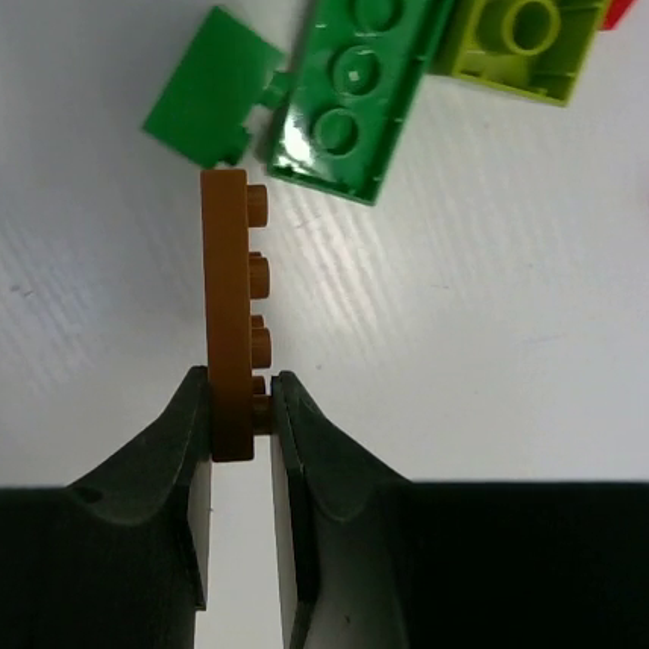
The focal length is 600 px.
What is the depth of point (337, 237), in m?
0.179
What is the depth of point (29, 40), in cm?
15.2
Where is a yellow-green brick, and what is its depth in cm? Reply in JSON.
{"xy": [526, 15], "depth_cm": 14.4}
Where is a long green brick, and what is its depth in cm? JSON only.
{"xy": [364, 61], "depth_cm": 15.3}
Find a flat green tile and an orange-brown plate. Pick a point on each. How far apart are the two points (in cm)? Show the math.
Flat green tile: at (210, 106), depth ≈ 13.3 cm
Orange-brown plate: at (235, 287), depth ≈ 12.4 cm
Offset in the image plane ≈ 4.1 cm
Depth offset = 13.3 − 12.4 = 0.9 cm
Total distance = √(offset in the image plane² + depth offset²) = √(4.1² + 0.9²) = 4.2 cm
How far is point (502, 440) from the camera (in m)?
0.211
